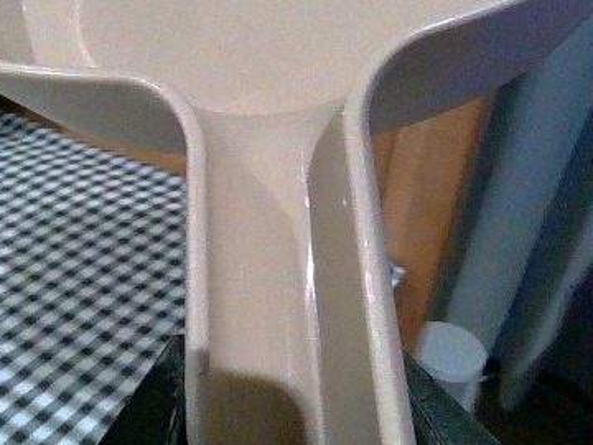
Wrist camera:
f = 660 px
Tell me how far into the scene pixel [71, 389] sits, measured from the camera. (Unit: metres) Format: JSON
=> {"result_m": 0.425}
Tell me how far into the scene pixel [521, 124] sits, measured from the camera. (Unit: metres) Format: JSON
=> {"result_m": 0.862}
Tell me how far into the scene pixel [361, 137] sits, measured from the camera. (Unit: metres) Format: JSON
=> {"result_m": 0.097}
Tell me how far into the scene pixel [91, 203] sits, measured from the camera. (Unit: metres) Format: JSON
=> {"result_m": 0.618}
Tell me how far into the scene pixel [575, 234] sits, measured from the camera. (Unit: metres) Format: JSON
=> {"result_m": 0.979}
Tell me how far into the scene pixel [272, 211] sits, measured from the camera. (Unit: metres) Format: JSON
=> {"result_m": 0.112}
